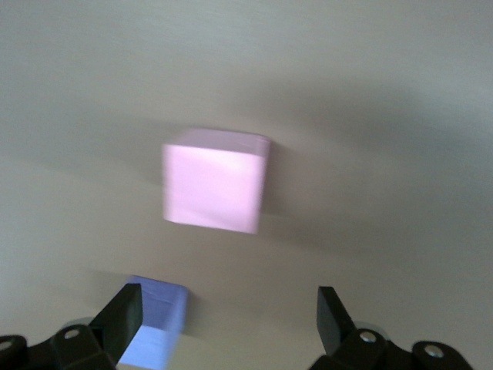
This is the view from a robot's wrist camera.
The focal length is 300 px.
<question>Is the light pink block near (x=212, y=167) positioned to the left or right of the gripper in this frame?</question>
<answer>left</answer>
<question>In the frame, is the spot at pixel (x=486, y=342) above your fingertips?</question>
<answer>no</answer>
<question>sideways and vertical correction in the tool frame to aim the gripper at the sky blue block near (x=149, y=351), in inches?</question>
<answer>3.3 to the left and 4.1 down</answer>
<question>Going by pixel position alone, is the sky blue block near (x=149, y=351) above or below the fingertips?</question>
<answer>below</answer>
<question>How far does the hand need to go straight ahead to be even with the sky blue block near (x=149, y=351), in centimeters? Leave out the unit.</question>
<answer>11.1</answer>
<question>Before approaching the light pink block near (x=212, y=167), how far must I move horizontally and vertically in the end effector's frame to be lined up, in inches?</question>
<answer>0.6 to the left and 2.9 up</answer>
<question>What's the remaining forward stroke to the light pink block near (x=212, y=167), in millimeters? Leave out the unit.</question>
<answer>47</answer>
